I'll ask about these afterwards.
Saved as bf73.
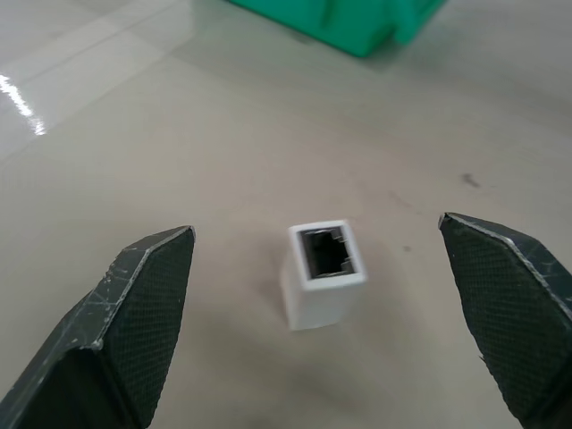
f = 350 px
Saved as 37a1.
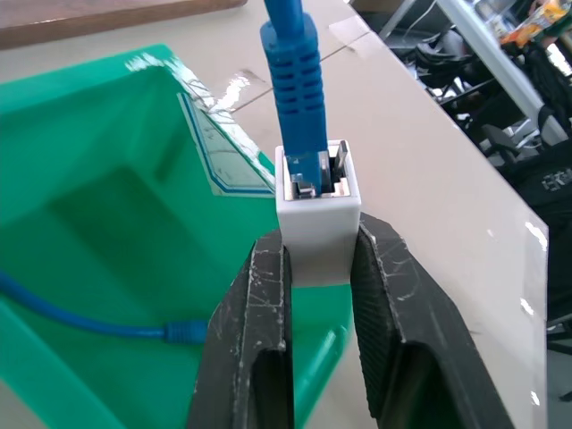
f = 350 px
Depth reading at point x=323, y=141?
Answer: About 0.074 m from the camera.
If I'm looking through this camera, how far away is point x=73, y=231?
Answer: Depth: 0.180 m.
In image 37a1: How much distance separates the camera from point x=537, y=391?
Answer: Roughly 0.321 m.
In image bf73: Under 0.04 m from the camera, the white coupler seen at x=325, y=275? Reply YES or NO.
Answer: NO
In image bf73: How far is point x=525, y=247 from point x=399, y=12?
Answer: About 0.148 m, straight-line.
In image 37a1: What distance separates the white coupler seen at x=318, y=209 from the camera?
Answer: Close to 0.078 m.
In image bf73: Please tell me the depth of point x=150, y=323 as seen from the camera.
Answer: It's 0.070 m away.
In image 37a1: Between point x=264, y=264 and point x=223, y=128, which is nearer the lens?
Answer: Point x=264, y=264, I think.
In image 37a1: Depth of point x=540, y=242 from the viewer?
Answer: About 0.485 m from the camera.
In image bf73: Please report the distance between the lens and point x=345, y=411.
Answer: It's about 0.093 m away.
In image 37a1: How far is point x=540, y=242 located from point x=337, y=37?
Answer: Around 0.397 m, point to point.
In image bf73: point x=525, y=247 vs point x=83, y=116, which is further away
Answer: Point x=83, y=116 sits farther back.
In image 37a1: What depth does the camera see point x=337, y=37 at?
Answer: Maybe 0.468 m.
